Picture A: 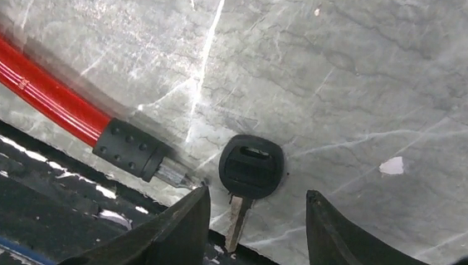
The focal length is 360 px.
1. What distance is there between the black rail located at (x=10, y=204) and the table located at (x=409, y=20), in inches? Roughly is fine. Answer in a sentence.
They're about 8 inches apart.
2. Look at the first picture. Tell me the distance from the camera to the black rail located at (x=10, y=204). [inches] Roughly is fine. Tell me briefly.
Close to 7 inches.
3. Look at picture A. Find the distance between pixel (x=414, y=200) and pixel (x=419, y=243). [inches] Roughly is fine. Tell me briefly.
Just about 1 inch.
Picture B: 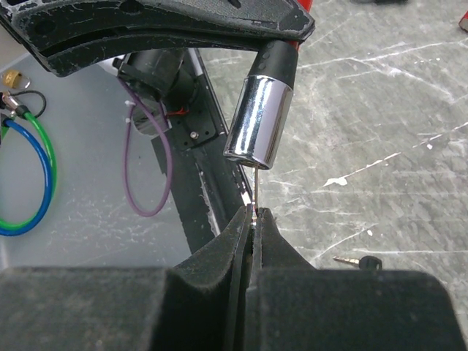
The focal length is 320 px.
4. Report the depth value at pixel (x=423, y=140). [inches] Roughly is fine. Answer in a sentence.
It's roughly 16 inches from the lens.
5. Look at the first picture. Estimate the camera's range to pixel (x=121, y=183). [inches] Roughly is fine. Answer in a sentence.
Its depth is about 7 inches.
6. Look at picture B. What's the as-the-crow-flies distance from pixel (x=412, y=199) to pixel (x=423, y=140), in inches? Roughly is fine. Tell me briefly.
roughly 3 inches
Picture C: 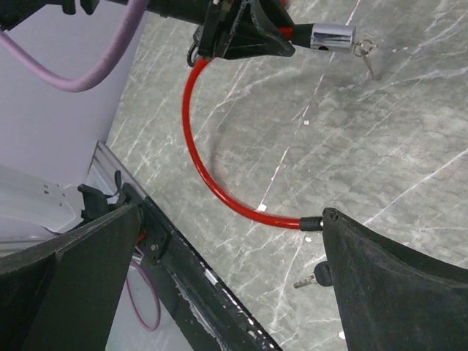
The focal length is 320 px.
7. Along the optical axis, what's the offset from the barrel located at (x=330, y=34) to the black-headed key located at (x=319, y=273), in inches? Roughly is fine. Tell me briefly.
Around 2 inches, I think.
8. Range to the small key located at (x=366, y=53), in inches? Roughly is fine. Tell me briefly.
Around 14 inches.
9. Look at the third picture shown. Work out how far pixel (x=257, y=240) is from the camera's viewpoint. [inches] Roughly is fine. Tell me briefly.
Maybe 17 inches.
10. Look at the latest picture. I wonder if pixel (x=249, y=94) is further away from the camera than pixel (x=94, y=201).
no
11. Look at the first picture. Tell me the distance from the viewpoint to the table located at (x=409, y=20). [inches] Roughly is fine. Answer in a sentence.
I'd say 5 inches.
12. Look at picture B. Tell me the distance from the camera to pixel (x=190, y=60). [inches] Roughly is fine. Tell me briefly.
Estimated at 22 inches.
